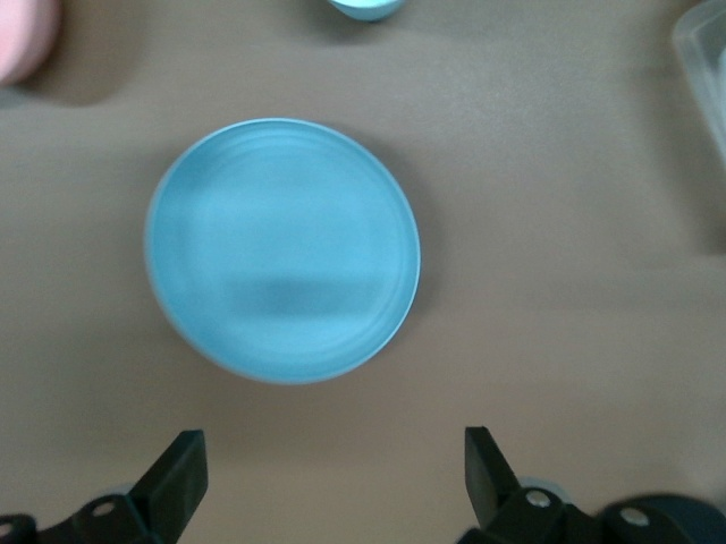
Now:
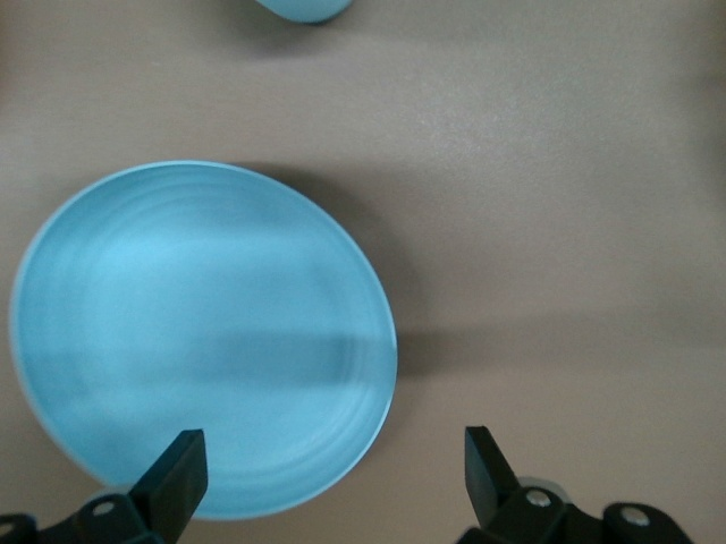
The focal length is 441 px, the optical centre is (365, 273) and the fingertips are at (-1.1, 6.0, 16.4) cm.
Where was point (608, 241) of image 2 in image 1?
[575, 189]
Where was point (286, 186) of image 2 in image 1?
[350, 139]
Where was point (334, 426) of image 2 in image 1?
[359, 330]
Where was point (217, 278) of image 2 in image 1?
[294, 211]
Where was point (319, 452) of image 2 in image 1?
[352, 343]
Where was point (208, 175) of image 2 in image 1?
[294, 129]
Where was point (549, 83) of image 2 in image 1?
[537, 70]
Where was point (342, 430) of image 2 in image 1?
[363, 334]
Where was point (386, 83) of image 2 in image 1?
[420, 66]
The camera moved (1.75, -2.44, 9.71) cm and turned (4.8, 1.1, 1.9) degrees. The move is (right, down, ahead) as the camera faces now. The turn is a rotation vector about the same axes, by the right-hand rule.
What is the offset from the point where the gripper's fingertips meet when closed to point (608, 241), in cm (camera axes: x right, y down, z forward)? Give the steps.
Same point in image 1: (575, 189)
Lens distortion: small
Without the rotation = (575, 189) rotated by (-4.8, -1.1, -1.9) degrees = (560, 221)
Shift in x = 560 - 608 = -48 px
Pixels from centre = 560 - 365 = 195 px
Depth = (focal length * move right - pixels from centre * move ahead) / shift = (441 * 1.75 - 195 * 9.71) / (-48) = (771.75 - 1893.45) / (-48) = -1121.7 / (-48) = 23.4 cm
Right of the camera: about 13.1 cm
Down from the camera: about -1.7 cm
From the fingertips = (right, down, depth) - fingertips = (13.1, -1.7, 23.4) - (-1.1, 6.0, 16.4) = (14.2, -7.7, 7.0) cm
Between the fingers? no
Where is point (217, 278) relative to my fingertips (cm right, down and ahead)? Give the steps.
Same point in image 1: (294, 211)
Lens distortion: small
Without the rotation = (294, 211) rotated by (-4.8, -1.1, -1.9) degrees = (284, 251)
Shift in x = 284 - 217 = 67 px
Pixels from centre = 284 - 365 = -81 px
Depth = (focal length * move right - pixels from centre * move ahead) / shift = (441 * 1.75 - (-81) * 9.71) / 67 = (771.75 - (-786.51)) / 67 = 1558.26 / 67 = 23.3 cm
Right of the camera = (x - centre x) * depth / focal length = (217 - 365) * 23.3 / 441 = -7.8 cm
Down from the camera = (y - centre y) * depth / focal length = (278 - 273) * 23.3 / 441 = 0.3 cm
From the fingertips = (right, down, depth) - fingertips = (-7.8, 0.3, 23.3) - (-1.1, 6.0, 16.4) = (-6.7, -5.7, 6.9) cm
Between the fingers? no
